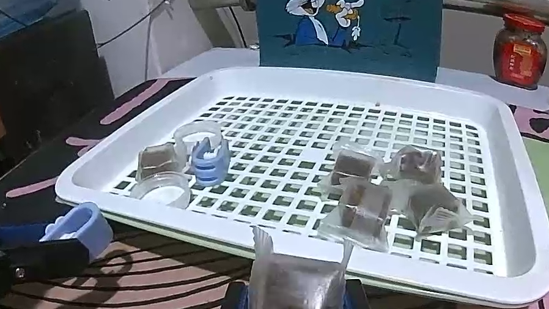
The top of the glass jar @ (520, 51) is 9.0 cm above the tabletop.
